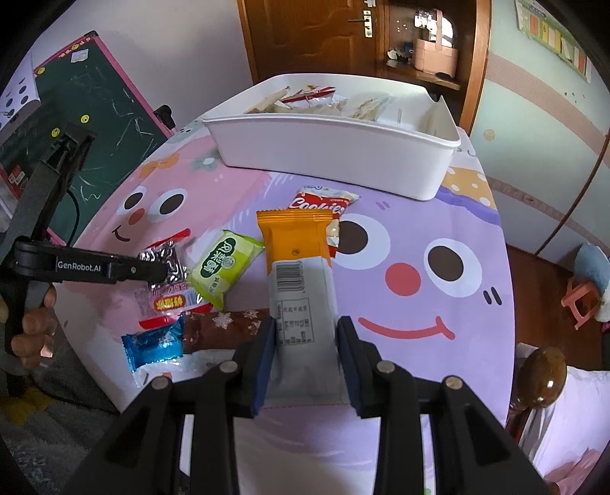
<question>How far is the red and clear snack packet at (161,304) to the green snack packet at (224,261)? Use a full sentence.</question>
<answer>The segment joining the red and clear snack packet at (161,304) and the green snack packet at (224,261) has a length of 73 millimetres.</answer>
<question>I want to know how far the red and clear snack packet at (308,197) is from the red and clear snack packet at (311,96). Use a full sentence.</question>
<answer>The estimated distance from the red and clear snack packet at (311,96) to the red and clear snack packet at (308,197) is 217 millimetres.</answer>
